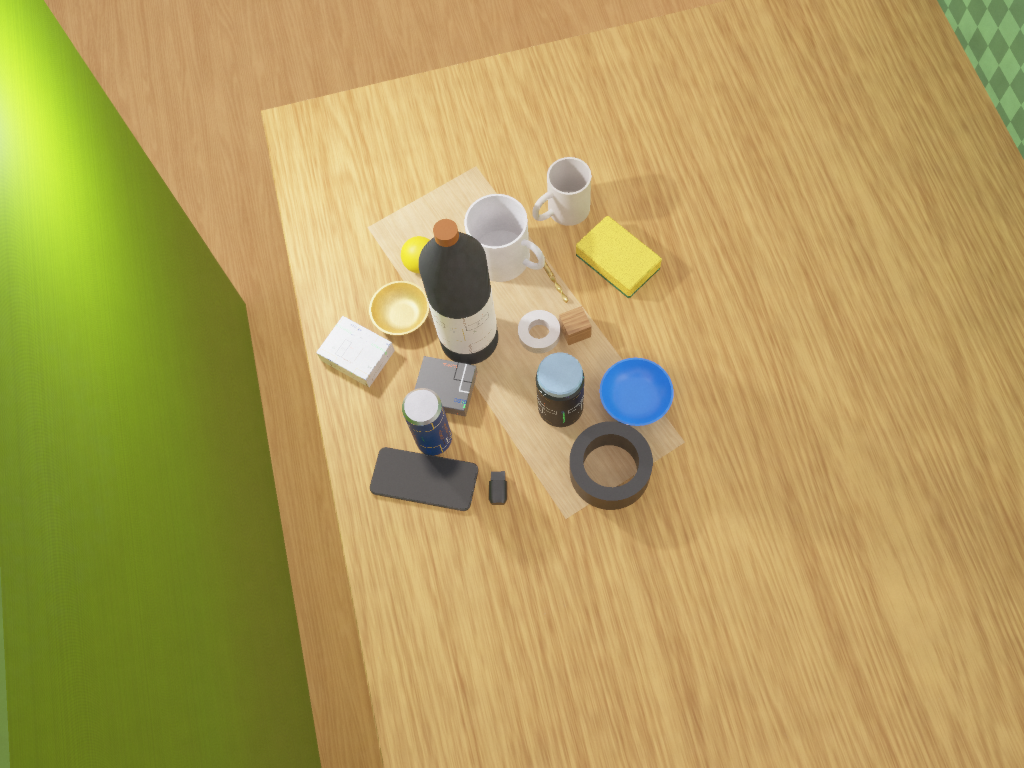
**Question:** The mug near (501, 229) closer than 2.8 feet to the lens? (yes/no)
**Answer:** No.

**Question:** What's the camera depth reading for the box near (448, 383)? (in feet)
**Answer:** 4.7

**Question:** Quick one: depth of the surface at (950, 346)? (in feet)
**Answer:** 4.7

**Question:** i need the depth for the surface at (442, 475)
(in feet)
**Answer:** 4.6

